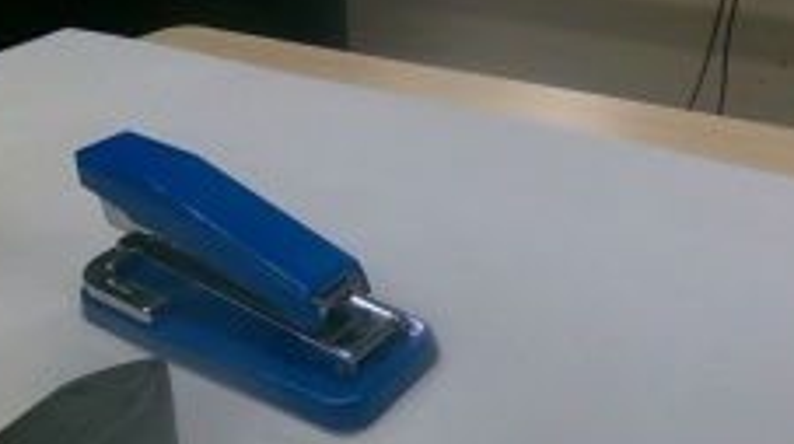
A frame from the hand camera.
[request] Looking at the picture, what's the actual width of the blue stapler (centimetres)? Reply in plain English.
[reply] The breadth of the blue stapler is about 5.6 cm.
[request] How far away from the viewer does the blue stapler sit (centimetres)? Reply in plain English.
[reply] The blue stapler appears at a camera distance of 24.5 cm.
